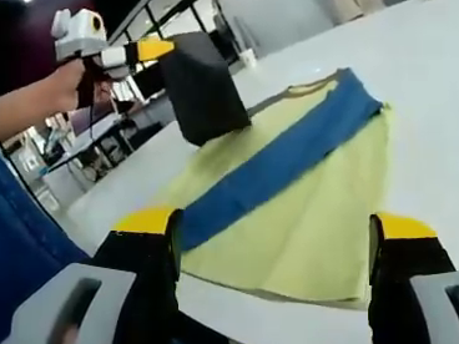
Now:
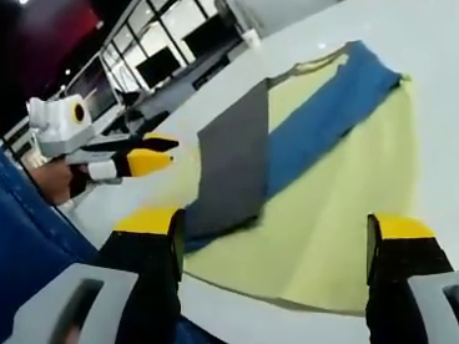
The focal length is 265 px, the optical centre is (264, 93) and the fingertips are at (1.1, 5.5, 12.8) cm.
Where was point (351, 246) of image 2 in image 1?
[328, 249]
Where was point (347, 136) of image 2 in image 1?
[329, 156]
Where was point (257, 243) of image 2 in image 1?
[242, 244]
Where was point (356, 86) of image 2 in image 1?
[341, 111]
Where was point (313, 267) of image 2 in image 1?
[292, 264]
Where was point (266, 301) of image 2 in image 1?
[246, 292]
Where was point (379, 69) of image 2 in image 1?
[364, 96]
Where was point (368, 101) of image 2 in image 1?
[351, 126]
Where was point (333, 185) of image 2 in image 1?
[314, 198]
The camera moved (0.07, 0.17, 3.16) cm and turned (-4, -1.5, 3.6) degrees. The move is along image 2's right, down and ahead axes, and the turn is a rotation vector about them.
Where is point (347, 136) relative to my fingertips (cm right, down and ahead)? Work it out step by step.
Match in image 1: (329, 156)
Lens distortion: small
With the camera's turn undone = (329, 156) rotated by (4, 1.5, -3.6) degrees = (339, 133)
Parallax in x = 339 - 347 = -8 px, too small to triangulate
Depth ~ 25.0 cm
Right of the camera ~ 8.2 cm
Down from the camera ~ 4.2 cm
Offset = (right, down, depth) - fingertips = (8.2, 4.2, 25.0) - (1.1, 5.5, 12.8) = (7.1, -1.3, 12.2) cm
Between the fingers? no
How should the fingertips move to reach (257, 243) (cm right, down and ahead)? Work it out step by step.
Match in image 1: (242, 244)
Lens distortion: too large to triangulate
Depth ~ 18.8 cm
Right of the camera ~ -0.5 cm
Down from the camera ~ 12.0 cm
Offset = (right, down, depth) - fingertips = (-0.5, 12.0, 18.8) - (1.1, 5.5, 12.8) = (-1.6, 6.5, 6.0) cm
Between the fingers? no
